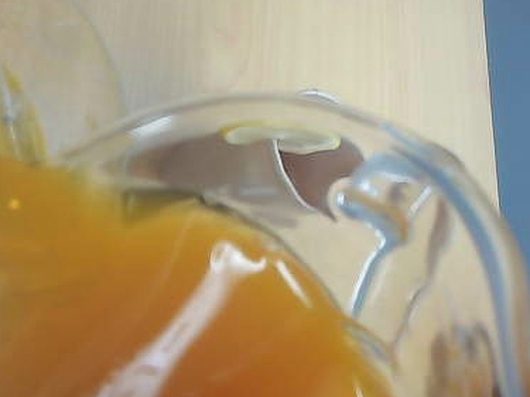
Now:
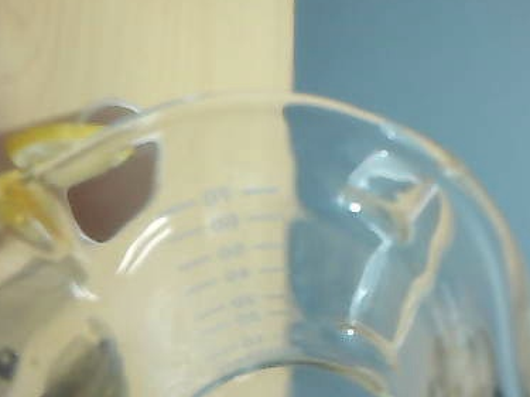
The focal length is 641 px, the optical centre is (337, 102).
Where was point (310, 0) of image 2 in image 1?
[501, 22]
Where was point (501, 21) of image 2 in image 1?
out of view
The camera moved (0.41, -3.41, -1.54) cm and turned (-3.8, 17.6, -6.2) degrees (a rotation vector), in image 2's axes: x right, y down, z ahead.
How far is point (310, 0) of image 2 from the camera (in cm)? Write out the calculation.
In image 1: (501, 22)
Lens distortion: small
Without the rotation = (501, 22) rotated by (3.8, -17.6, 6.2) degrees = (311, -11)
Parallax in y = -11 - 0 = -11 px
Pixels from centre = -11 - 102 = -113 px
Depth = (focal length · move down - pixels from centre · move ahead) / parallax = (641 · (-3.41) - (-113) · (-1.54)) / (-11) = (-2185.81 - 174.02) / (-11) = -2359.83 / (-11) = 214.5 cm
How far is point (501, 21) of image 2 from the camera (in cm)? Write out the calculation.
In image 1: out of view, so can't triangulate
Depth by eye ≈ 180.9 cm
